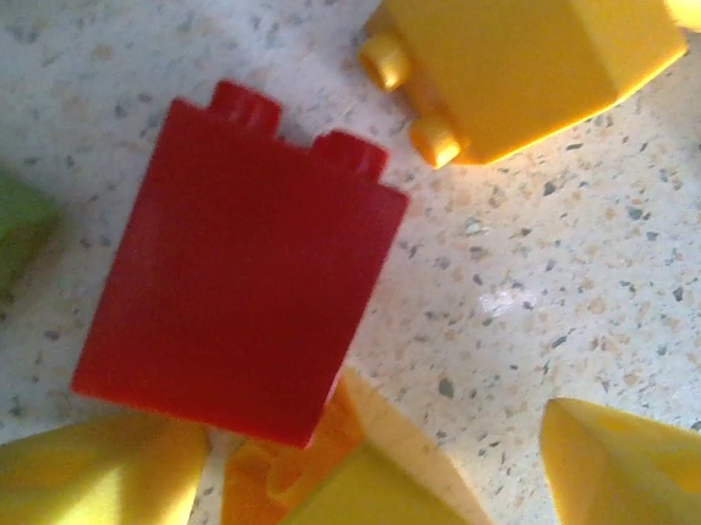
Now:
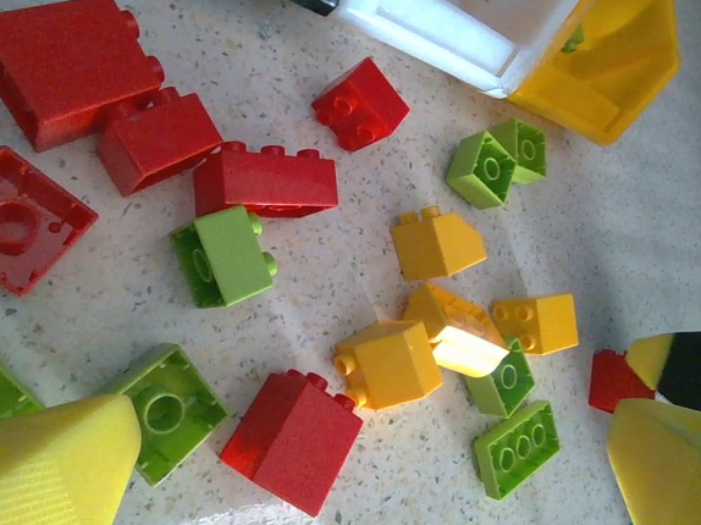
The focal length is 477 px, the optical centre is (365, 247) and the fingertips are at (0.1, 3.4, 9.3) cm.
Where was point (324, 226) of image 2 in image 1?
out of view
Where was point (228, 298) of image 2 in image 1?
out of view
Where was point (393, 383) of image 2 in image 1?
[522, 85]
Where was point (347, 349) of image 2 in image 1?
[378, 20]
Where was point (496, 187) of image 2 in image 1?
out of view
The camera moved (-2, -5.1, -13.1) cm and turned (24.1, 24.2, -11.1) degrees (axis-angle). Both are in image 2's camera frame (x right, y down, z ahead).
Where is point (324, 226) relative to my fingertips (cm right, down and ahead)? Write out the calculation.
Match in image 1: out of view, so can't triangulate
Depth by eye ≈ 22.5 cm
Right of the camera = (x − centre x) × depth ÷ focal length = (324 − 365) × 22.5 ÷ 477 = -1.9 cm
Down from the camera = (y − centre y) × depth ÷ focal length = (226 − 247) × 22.5 ÷ 477 = -1.0 cm
From the fingertips = (right, down, depth) − fingertips = (-1.9, -1.0, 22.5) − (0.1, 3.4, 9.3) = (-2.0, -4.4, 13.2) cm
Between the fingers? no
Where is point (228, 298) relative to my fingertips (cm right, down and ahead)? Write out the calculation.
Match in image 1: out of view, so can't triangulate
Depth by eye ≈ 16.1 cm
Right of the camera = (x − centre x) × depth ÷ focal length = (228 − 365) × 16.1 ÷ 477 = -4.6 cm
Down from the camera = (y − centre y) × depth ÷ focal length = (298 − 247) × 16.1 ÷ 477 = 1.7 cm
From the fingertips = (right, down, depth) − fingertips = (-4.6, 1.7, 16.1) − (0.1, 3.4, 9.3) = (-4.7, -1.7, 6.8) cm
Between the fingers? no
